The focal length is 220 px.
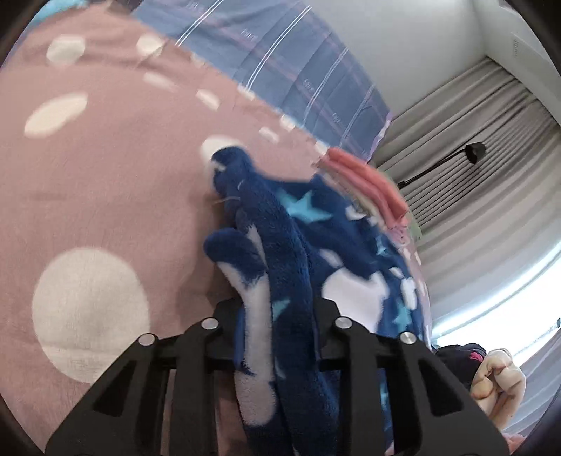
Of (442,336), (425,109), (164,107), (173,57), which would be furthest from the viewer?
(425,109)

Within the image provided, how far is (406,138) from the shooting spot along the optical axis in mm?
1330

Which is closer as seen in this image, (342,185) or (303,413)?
(303,413)

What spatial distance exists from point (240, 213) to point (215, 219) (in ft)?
0.13

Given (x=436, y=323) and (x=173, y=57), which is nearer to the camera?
(x=173, y=57)

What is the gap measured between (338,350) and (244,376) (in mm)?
42

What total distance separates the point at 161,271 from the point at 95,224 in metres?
0.05

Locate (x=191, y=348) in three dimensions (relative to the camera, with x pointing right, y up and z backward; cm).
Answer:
(-2.9, -4.0, -6.0)

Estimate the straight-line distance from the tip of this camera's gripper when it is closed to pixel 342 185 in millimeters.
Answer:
435

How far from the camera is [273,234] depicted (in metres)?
0.11

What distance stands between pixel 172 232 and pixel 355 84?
1204mm

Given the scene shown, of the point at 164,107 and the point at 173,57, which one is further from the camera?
the point at 173,57

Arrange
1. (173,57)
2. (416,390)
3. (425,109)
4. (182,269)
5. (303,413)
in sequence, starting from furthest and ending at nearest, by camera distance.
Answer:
(425,109) → (173,57) → (182,269) → (303,413) → (416,390)

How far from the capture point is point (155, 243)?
0.11 metres

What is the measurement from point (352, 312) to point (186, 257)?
112 millimetres

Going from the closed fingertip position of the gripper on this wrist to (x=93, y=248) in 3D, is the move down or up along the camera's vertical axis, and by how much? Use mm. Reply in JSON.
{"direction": "up", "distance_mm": 24}

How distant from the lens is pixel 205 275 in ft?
0.41

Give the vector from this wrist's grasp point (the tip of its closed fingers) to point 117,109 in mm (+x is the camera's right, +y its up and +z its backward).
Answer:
(-145, 142, -1)

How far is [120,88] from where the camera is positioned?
0.14 meters

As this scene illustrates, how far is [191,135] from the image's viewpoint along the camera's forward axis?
7.39 inches

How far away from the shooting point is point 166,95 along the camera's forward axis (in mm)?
194

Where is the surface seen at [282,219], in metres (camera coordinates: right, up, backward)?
(0.002, 0.005, -0.116)

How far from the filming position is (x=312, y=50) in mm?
698

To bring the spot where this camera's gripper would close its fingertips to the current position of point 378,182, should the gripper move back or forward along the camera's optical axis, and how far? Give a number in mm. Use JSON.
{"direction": "forward", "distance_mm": 321}

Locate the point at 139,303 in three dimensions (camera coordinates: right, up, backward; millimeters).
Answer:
(-70, -38, -88)

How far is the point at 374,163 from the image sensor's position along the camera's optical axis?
1.50 meters

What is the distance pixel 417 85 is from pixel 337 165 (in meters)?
1.37
